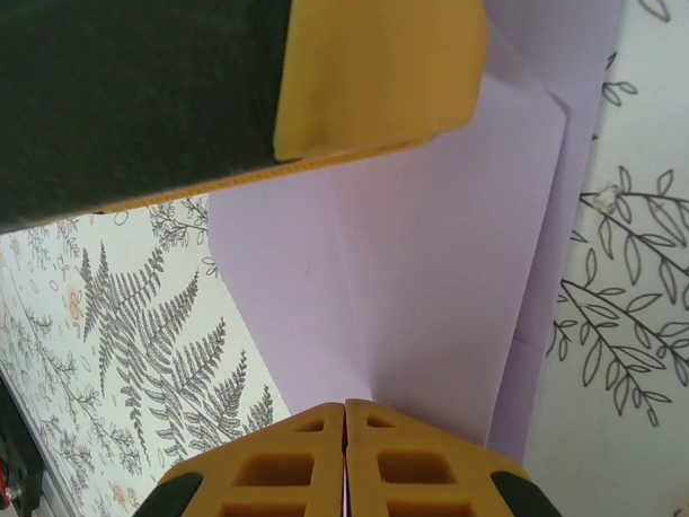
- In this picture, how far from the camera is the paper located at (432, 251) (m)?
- approximately 0.090 meters
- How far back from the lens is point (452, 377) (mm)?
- approximately 92 millimeters
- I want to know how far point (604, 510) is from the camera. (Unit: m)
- approximately 0.077 meters
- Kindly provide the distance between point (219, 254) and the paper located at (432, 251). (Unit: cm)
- approximately 7.2 centimeters
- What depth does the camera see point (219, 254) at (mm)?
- approximately 135 millimeters
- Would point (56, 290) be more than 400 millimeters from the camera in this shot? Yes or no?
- no
